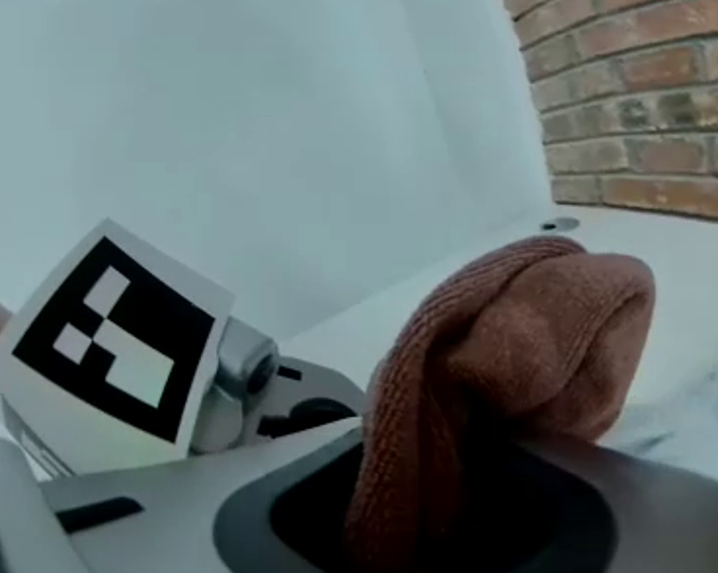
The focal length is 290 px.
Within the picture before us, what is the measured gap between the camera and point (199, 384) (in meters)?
0.10

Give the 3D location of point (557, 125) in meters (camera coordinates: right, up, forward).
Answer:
(0.343, 0.291, 0.410)

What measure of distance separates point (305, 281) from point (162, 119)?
35.4 cm

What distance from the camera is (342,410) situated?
6.17 inches

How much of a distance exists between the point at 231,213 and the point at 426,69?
0.39 meters

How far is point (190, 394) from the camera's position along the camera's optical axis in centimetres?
9.2

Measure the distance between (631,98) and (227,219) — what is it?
0.64 metres

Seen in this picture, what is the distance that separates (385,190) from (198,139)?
31.1 cm

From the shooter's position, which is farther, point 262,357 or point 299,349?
point 299,349

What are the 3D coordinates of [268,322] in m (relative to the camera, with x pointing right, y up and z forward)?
(-0.149, -0.059, 0.486)

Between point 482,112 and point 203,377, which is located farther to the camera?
point 482,112

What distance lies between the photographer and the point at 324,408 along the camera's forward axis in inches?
6.01

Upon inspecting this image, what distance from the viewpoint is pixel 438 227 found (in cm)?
48.1

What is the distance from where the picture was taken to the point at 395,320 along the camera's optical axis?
1.214 feet

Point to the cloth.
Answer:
(516,343)

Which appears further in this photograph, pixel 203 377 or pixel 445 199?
pixel 445 199

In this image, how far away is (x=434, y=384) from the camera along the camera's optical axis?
0.260ft

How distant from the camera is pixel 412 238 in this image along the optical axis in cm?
47.9
